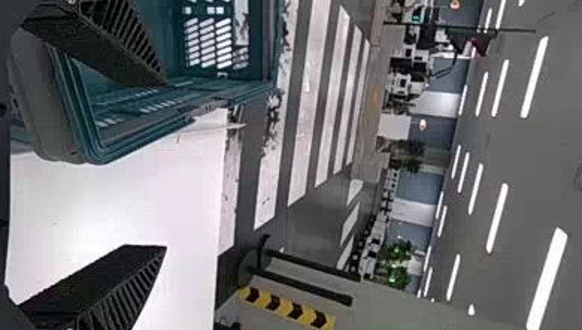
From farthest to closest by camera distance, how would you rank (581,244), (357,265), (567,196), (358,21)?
(357,265)
(358,21)
(567,196)
(581,244)

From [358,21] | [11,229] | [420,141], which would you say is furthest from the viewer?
[420,141]

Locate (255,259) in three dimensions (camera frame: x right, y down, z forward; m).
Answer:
(-0.296, 0.792, 2.712)

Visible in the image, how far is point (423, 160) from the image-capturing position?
13118 mm

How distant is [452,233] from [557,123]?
18.842 ft

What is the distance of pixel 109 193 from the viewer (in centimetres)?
41.0

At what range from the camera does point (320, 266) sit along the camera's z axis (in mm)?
2812

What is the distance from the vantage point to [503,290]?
183.93 inches

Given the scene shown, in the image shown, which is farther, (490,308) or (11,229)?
(490,308)

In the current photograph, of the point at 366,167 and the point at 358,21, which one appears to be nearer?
the point at 358,21

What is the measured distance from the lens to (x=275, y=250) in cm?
326.1

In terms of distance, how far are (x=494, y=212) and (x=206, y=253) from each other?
659.8 cm

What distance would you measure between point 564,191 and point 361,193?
5342mm

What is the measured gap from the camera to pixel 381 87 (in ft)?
24.163

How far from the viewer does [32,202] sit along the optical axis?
32.4 centimetres

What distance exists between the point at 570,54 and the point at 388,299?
12.866ft

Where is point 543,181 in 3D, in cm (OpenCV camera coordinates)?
(320.0, 20.9, 416.1)

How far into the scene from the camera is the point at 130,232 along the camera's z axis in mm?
456

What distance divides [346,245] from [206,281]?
305.88 inches

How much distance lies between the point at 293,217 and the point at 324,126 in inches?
48.73

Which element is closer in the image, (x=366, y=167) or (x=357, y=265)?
(x=366, y=167)

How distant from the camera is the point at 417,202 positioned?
13.314 m

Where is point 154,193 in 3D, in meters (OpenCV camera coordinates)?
(-0.208, 0.043, 0.486)
